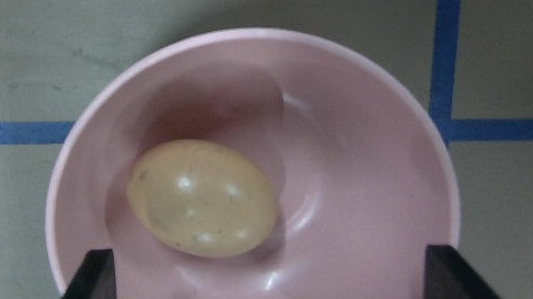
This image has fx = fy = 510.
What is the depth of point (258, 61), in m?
0.187
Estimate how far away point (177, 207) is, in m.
0.187
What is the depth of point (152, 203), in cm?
18.8
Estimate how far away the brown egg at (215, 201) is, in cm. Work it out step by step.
Physical size ≈ 5.7 cm
Edges: (129, 180), (276, 216)
Size in the image = √((276 − 129)² + (216 − 180)²) = 151 px
Distance from the camera = focal length × physical size / size in the image = 510 × 5.7 / 151 = 19.3 cm
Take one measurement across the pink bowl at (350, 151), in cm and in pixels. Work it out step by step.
Physical size ≈ 13.0 cm
Edges: (50, 183), (455, 183)
Size in the image = 455 − 50 = 405 px
